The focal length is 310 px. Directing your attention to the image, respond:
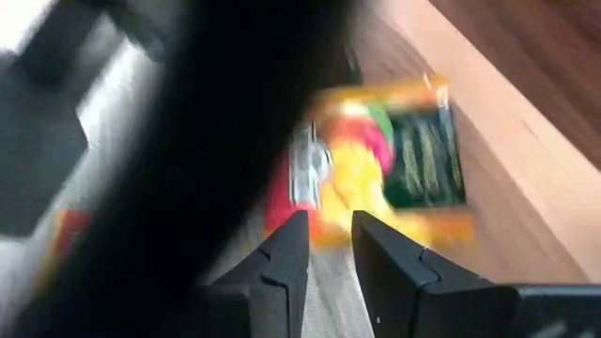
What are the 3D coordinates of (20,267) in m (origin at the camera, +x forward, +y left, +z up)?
(0.150, 0.142, -0.048)

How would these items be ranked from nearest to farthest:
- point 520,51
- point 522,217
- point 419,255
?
point 419,255 < point 522,217 < point 520,51

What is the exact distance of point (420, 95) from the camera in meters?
0.124

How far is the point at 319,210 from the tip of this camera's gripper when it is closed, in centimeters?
0.8

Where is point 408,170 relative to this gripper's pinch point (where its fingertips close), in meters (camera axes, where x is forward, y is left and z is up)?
(0.005, -0.028, 0.018)

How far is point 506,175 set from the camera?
10.8 cm

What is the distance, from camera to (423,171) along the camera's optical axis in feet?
0.370

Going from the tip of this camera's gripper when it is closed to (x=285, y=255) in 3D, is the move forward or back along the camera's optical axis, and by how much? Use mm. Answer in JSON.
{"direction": "back", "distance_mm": 39}

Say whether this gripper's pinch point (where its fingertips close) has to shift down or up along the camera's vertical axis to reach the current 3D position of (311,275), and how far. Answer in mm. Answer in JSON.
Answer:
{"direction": "down", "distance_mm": 20}

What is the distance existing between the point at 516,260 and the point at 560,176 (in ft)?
0.110

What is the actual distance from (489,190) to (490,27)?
7.4 centimetres

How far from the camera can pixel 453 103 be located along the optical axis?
0.123 m

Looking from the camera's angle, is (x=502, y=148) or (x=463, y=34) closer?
(x=502, y=148)

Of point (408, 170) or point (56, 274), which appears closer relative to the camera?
point (408, 170)

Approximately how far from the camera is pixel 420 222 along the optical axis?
107 mm

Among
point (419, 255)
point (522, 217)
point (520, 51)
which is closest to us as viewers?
point (419, 255)

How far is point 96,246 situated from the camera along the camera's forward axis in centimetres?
14.2

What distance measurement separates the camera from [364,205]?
11.2 cm

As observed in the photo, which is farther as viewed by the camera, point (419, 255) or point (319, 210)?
point (319, 210)

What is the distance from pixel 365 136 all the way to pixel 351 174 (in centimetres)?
1.7

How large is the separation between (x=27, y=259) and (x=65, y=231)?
0.024 metres

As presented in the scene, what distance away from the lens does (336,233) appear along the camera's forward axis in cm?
11.2

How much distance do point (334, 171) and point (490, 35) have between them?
0.297 feet

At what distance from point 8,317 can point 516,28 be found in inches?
10.25

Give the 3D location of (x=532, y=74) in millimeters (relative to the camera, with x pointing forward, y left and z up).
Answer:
(119, -89, 38)

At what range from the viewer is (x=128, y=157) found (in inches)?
6.23

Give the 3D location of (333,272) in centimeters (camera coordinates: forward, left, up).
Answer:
(11.1, -1.0, -3.7)
